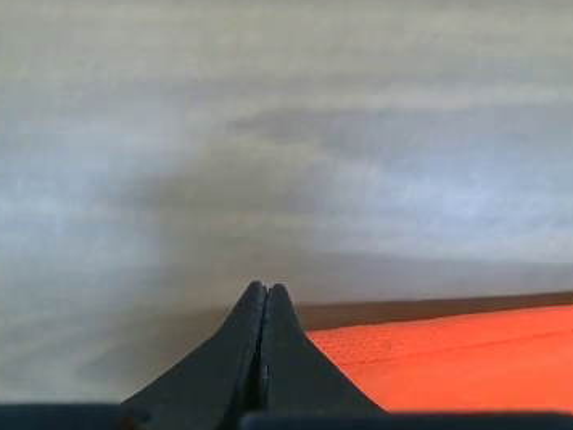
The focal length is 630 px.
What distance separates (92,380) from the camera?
0.635ft

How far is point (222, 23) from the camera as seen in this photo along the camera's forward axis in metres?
0.198

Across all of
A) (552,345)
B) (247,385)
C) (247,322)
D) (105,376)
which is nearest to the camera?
(247,385)

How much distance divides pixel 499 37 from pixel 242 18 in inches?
3.41

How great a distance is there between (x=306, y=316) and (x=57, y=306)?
0.253 feet

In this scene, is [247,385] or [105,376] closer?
[247,385]

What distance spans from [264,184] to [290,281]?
0.032 metres

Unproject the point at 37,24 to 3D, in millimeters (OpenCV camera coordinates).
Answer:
(-75, -57, 190)

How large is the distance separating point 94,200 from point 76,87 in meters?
0.035

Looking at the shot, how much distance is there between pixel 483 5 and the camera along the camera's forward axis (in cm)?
21.0

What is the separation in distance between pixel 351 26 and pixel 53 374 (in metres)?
0.143

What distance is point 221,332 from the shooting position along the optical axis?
11.1 cm

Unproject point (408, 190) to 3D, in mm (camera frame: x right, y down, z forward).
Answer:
(40, -8, 207)

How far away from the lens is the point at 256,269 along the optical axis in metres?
0.200

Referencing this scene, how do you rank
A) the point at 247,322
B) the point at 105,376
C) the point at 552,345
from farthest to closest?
1. the point at 552,345
2. the point at 105,376
3. the point at 247,322

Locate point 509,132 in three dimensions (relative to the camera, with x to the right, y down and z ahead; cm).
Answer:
(7.5, -2.8, 21.2)

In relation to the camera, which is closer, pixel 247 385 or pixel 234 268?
pixel 247 385

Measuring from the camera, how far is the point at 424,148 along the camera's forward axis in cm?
20.7

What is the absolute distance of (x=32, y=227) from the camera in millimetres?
190

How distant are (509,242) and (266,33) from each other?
0.106m

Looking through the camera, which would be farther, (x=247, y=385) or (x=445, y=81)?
(x=445, y=81)

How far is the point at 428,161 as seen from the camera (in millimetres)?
208

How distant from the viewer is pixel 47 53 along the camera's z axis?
0.624ft
